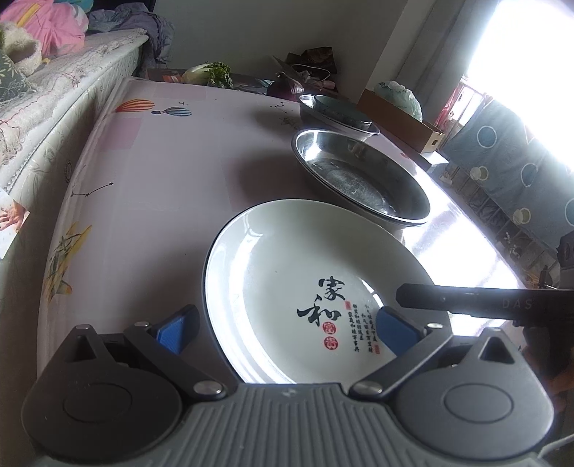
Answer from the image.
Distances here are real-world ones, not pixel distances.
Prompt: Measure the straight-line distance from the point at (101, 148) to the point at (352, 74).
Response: 176 centimeters

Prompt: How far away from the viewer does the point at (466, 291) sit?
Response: 16 centimeters

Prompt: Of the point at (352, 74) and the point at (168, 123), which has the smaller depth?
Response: the point at (168, 123)

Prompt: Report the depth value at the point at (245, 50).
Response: 159 centimeters

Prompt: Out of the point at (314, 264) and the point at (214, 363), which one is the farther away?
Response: the point at (314, 264)

